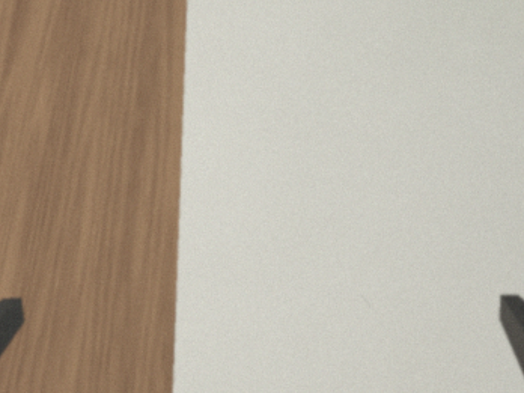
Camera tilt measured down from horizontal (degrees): 57
